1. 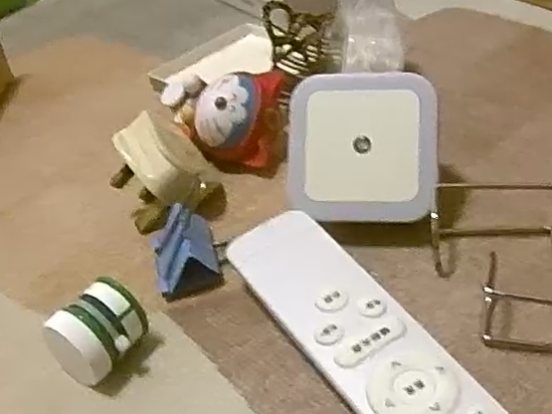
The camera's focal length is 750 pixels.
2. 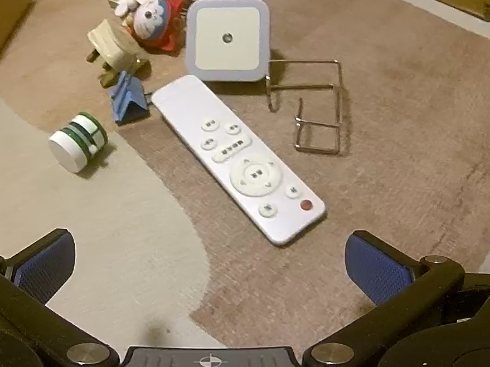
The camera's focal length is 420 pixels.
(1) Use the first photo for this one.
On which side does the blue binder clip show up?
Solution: Left
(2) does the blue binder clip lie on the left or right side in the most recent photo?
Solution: Left
